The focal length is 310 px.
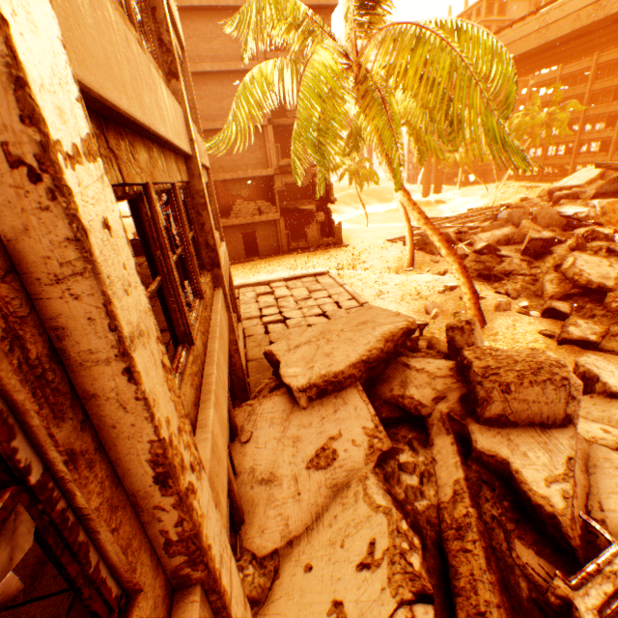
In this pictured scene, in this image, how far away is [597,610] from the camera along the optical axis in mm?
2520

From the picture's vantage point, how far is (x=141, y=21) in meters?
4.23

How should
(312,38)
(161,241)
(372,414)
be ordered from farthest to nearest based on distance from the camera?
1. (312,38)
2. (372,414)
3. (161,241)

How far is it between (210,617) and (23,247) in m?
2.02

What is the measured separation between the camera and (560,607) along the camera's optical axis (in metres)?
2.60

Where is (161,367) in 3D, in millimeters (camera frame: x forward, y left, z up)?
(1406, 670, -266)

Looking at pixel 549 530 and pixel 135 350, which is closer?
pixel 135 350

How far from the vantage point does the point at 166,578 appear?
1521 mm

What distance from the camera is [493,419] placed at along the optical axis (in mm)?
4246

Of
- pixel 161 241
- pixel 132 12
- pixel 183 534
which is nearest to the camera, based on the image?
pixel 183 534

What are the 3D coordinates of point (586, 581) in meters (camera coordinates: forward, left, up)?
(2.67, -2.40, -2.35)

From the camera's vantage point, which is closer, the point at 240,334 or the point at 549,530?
the point at 549,530

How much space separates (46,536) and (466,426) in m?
4.67

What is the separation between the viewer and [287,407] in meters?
5.62

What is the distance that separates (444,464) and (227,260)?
8.17 m

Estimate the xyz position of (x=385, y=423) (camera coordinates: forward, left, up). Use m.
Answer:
(5.38, -1.34, -1.99)

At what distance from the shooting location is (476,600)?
2938 mm

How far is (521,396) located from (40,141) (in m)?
5.10

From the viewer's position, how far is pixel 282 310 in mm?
13398

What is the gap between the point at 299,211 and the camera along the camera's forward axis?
25.3 metres

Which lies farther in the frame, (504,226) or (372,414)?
(504,226)

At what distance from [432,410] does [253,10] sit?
31.9 ft

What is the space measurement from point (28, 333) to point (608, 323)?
1330 cm
